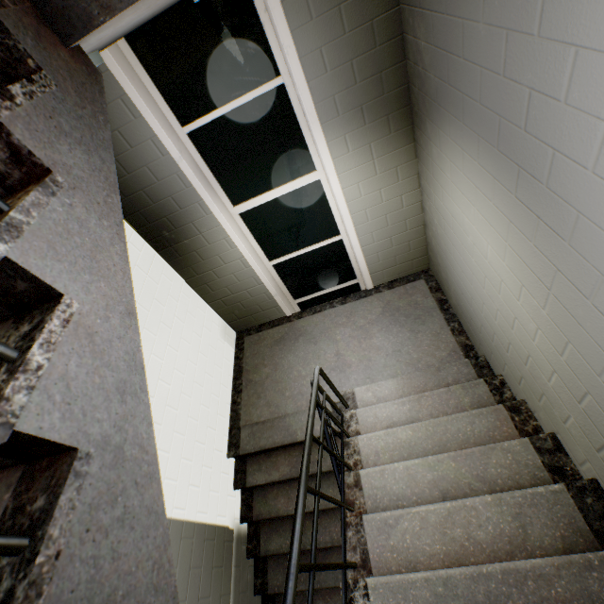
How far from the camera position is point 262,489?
3.51 metres

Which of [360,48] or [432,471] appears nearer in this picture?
[432,471]

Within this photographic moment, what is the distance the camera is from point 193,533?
2742 mm

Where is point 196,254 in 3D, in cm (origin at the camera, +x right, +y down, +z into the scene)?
(-125, -57, 360)

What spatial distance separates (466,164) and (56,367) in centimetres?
230

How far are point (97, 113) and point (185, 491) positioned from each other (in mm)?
3011

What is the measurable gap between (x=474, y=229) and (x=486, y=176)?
0.51 meters

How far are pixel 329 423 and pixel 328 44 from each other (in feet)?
10.1

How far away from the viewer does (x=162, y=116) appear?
2625 millimetres

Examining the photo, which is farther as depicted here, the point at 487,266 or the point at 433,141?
the point at 433,141

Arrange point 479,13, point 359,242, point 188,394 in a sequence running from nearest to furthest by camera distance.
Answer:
1. point 479,13
2. point 188,394
3. point 359,242

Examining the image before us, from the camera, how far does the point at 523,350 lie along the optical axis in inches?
80.8

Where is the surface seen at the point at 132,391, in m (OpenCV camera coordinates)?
(-0.45, 0.24, 0.81)

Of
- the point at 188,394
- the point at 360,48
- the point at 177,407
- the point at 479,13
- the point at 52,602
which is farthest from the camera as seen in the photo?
the point at 188,394

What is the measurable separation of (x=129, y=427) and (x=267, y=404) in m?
3.15

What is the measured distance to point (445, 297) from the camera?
3.72m

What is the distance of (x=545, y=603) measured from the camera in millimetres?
1375

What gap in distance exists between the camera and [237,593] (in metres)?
3.01

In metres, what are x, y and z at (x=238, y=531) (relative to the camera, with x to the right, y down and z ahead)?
(-0.70, 2.52, 3.32)

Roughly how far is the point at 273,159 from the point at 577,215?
2.57 m

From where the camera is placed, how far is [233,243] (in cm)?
353

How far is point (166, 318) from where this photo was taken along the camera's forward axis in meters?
3.33

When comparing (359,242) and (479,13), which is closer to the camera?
(479,13)
